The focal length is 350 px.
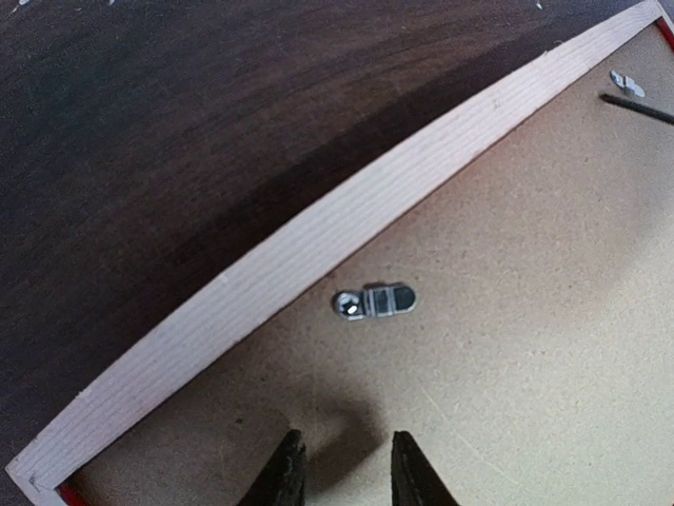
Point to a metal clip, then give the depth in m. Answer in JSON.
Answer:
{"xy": [376, 303], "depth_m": 0.100}

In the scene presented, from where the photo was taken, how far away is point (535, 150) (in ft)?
0.377

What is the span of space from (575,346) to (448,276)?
0.066 m

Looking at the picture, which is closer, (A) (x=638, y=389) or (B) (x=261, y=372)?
(B) (x=261, y=372)

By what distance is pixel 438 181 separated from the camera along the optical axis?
0.096 metres

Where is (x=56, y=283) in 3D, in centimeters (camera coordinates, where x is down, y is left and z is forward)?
(0.6, 9.6, 9.1)

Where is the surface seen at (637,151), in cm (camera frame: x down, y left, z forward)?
(-5.6, -14.6, 13.0)

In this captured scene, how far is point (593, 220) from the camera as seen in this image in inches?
4.73

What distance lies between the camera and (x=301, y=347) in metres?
0.097

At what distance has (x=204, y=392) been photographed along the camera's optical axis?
0.091 m

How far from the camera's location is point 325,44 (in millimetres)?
110

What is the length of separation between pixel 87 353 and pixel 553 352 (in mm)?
164

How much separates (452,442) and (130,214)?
0.422 ft

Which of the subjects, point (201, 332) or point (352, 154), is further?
point (352, 154)

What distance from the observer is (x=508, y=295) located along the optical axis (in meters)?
0.110

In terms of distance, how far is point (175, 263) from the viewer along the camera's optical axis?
10.0 cm

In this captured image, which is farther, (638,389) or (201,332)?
(638,389)

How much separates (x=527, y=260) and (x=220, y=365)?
104 mm
